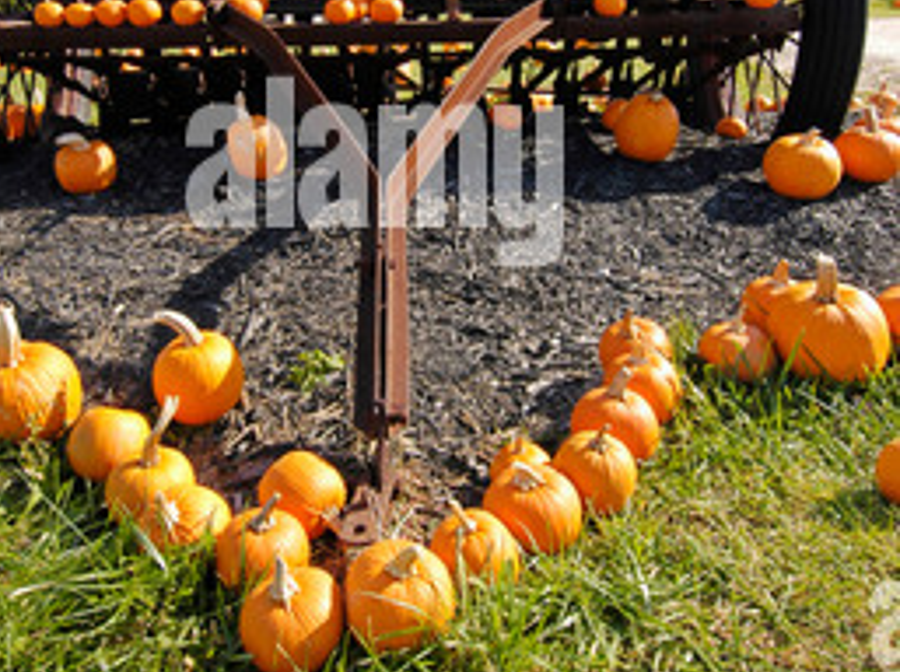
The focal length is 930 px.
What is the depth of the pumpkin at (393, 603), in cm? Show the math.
Endpoints: (399, 538), (399, 652)
Actual size: about 24.0 cm
Size in the image = 652 - 538 = 114 px
Distance = focal length * actual size / size in the image = 930 * 24.0 / 114 = 195.8 cm
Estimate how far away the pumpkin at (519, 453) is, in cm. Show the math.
Endpoints: (488, 474), (549, 453)
Actual size: about 16.9 cm
Size in the image = sqrt((549 - 488)^2 + (474 - 453)^2) = 65 px
Distance = focal length * actual size / size in the image = 930 * 16.9 / 65 = 241.8 cm
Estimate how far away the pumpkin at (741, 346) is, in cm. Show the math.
Endpoints: (696, 352), (774, 352)
Actual size: about 25.5 cm
Size in the image = 774 - 696 = 78 px
Distance = focal length * actual size / size in the image = 930 * 25.5 / 78 = 304.0 cm
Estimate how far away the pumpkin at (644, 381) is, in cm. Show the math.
Endpoints: (614, 358), (679, 407)
Actual size: about 24.8 cm
Size in the image = sqrt((679 - 614)^2 + (407 - 358)^2) = 81 px
Distance = focal length * actual size / size in the image = 930 * 24.8 / 81 = 284.7 cm
